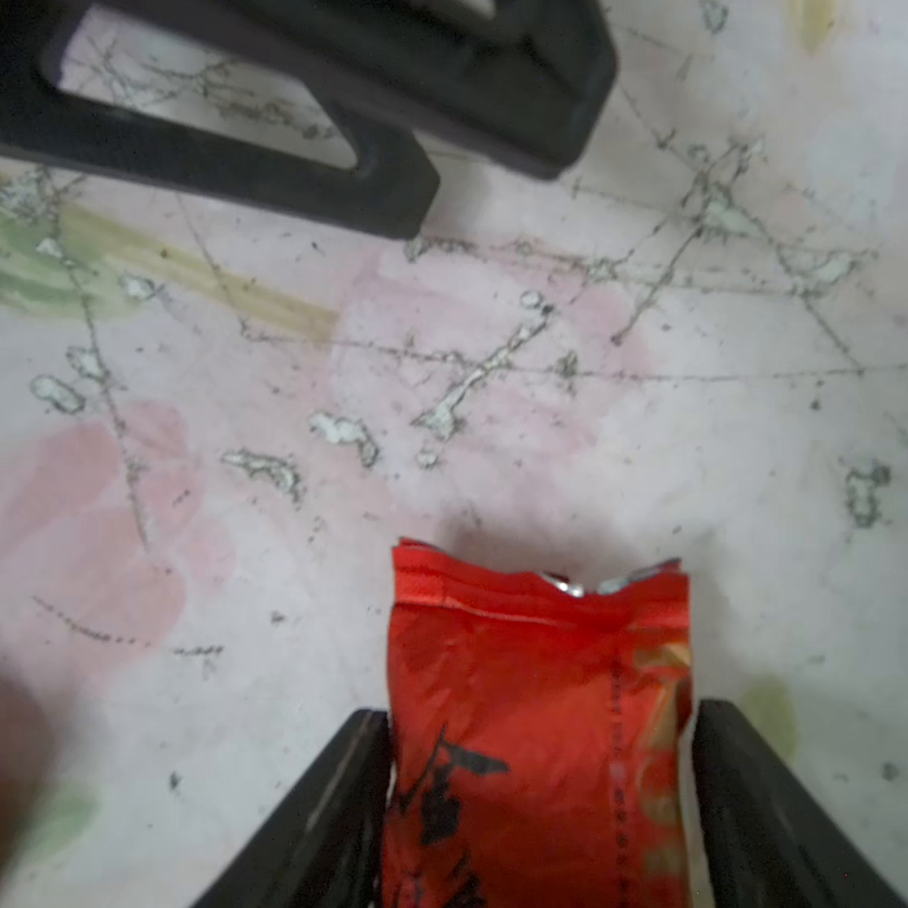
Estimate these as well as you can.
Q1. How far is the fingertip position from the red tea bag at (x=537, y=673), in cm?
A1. 1.7 centimeters

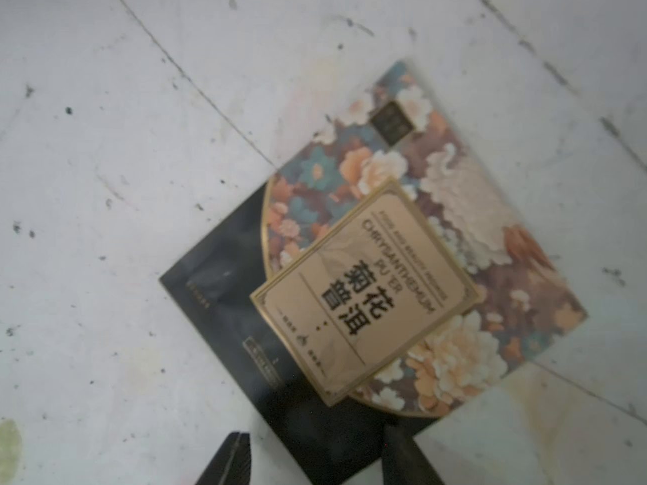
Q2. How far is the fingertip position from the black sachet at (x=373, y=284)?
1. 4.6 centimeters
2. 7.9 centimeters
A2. 1

